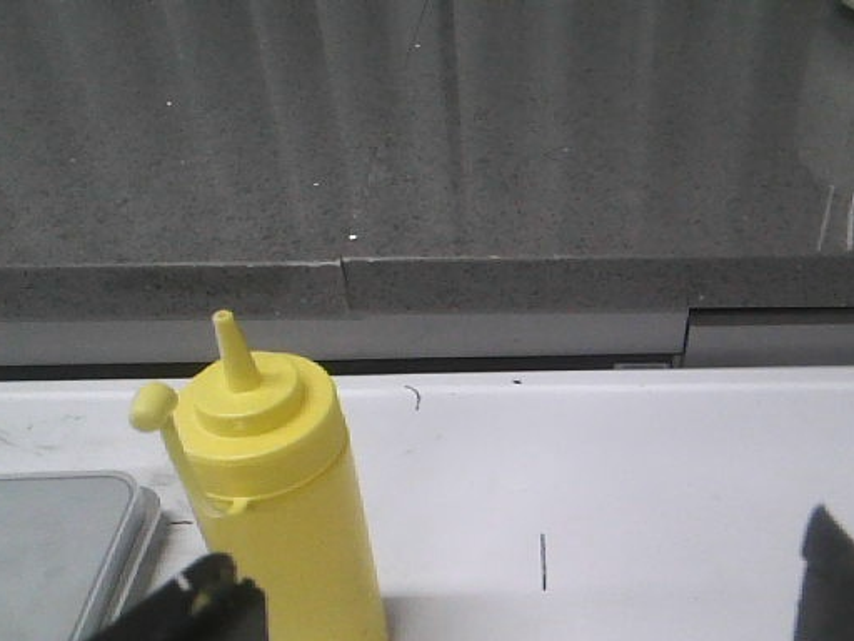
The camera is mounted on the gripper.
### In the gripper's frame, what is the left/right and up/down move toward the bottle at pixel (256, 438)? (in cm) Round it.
left by 9 cm, then down by 5 cm

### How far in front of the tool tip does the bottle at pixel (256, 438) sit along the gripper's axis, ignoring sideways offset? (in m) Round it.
0.16 m

